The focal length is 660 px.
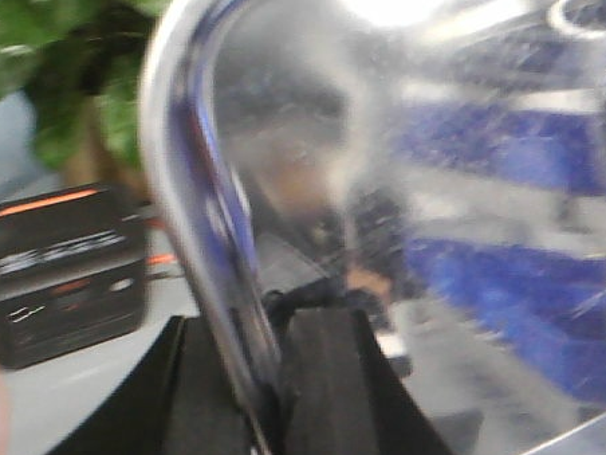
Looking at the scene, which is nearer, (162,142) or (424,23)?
(162,142)

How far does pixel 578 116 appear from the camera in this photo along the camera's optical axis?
15.9 centimetres

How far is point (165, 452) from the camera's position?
0.259 feet

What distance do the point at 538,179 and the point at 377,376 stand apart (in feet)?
0.296

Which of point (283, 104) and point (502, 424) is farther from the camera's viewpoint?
point (502, 424)

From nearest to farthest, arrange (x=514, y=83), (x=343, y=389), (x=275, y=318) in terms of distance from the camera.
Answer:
(x=343, y=389)
(x=275, y=318)
(x=514, y=83)

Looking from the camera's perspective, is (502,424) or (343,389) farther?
(502,424)

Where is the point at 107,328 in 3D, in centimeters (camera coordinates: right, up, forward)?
(-30.4, -15.6, 103.2)

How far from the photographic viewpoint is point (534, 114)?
0.492ft

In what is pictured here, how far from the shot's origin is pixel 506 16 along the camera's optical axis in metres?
0.133

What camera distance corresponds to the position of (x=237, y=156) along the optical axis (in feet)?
0.363

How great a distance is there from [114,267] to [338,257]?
3.066 ft

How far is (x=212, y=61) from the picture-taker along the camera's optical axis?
104 mm

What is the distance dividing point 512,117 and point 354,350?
74 mm

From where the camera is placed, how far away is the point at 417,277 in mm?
148

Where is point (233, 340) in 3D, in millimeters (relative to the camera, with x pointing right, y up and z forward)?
(-10, -17, 101)

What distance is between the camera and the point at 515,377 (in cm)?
17.6

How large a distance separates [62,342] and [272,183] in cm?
99.5

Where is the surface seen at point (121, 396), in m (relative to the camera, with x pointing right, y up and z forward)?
(-0.023, -0.022, 0.087)

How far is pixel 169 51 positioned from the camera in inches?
3.80

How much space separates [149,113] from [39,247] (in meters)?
0.980

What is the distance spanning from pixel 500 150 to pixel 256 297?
0.070 metres

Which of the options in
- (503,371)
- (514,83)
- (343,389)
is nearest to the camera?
(343,389)
